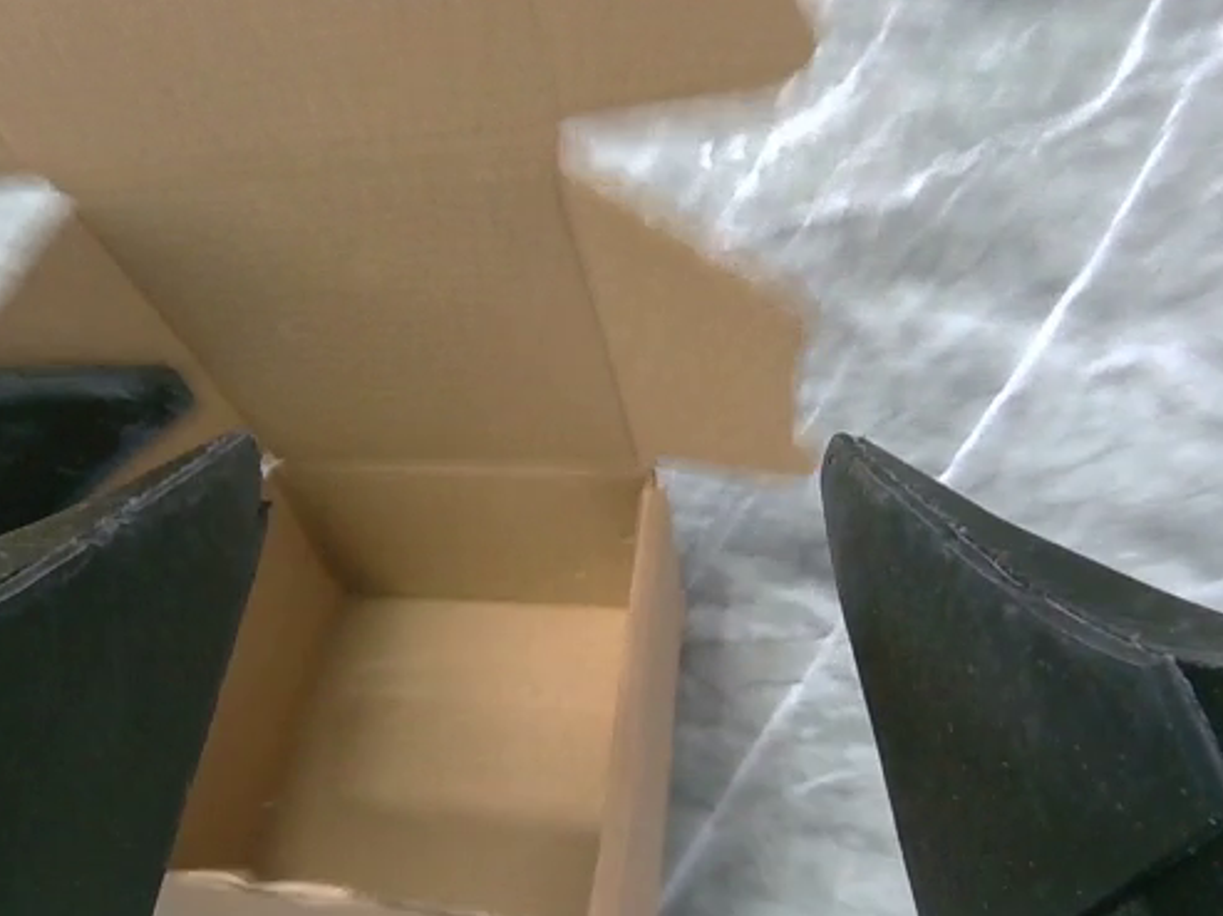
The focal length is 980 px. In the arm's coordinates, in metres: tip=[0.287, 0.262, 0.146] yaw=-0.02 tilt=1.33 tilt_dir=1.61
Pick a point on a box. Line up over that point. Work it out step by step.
Box: at (293, 53)
Going straight down, the gripper lands at: (656, 584)
Offset right in the picture ≈ -0.034 m
Offset up in the picture ≈ 0.062 m
Picture right, in the arm's axes = (cos(yaw), sin(yaw)) = (cos(-0.02), sin(-0.02)) = (1.000, -0.020)
Picture up, in the arm's axes = (-sin(yaw), cos(yaw)) = (0.020, 1.000)
Move = offset right × picture right + offset up × picture up = -0.034 × (1.000, -0.020) + 0.062 × (0.020, 1.000) = (-0.033, 0.063) m
Goal = tip + move = (0.287, 0.262) + (-0.033, 0.063) = (0.254, 0.325) m
Distance to move = √((-0.033)² + 0.063²) = 0.071 m
Lined up to begin with (within 0.02 m)? 0.071 ≥ 0.02, so no
